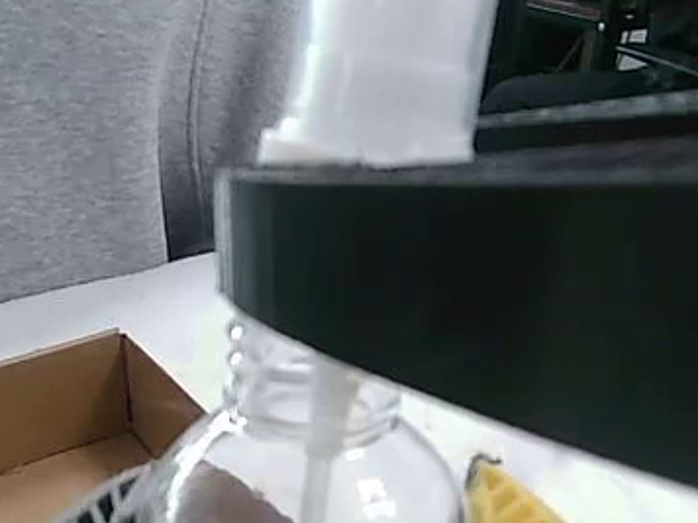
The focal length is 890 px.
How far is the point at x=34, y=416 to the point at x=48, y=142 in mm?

195 mm

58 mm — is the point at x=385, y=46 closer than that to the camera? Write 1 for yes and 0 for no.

0

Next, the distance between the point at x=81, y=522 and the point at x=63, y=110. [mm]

415 mm

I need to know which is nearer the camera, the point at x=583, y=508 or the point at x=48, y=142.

the point at x=583, y=508

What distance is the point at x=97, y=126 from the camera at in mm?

494 mm

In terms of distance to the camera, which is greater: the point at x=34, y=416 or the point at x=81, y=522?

the point at x=34, y=416

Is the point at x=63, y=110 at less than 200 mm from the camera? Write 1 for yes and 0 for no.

0

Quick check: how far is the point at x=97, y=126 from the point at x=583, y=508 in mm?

324 mm

